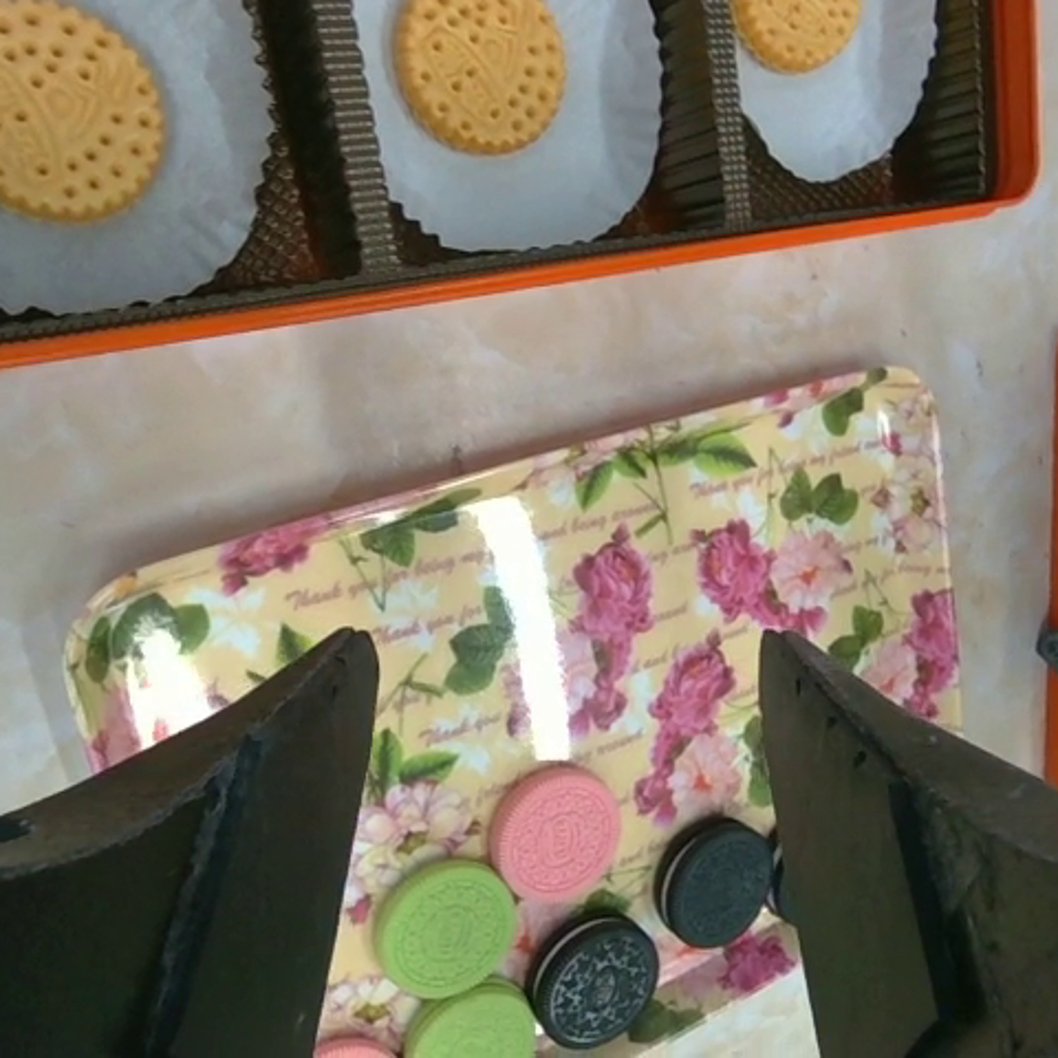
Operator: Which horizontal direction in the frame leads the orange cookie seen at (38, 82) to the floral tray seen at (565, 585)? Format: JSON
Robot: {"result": "right"}
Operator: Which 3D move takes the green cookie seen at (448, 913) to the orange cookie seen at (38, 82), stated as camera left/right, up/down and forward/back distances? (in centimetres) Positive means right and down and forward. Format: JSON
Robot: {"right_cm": -8.2, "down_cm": -21.8, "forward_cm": -8.1}
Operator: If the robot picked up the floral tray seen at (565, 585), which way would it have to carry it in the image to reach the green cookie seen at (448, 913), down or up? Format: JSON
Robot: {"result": "down"}
